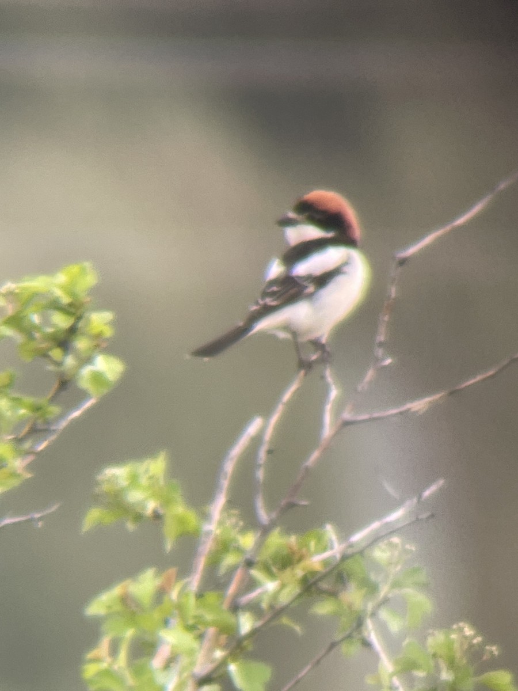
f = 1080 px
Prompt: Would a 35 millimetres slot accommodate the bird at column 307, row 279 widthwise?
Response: no

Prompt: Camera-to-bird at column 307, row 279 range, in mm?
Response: 774 millimetres

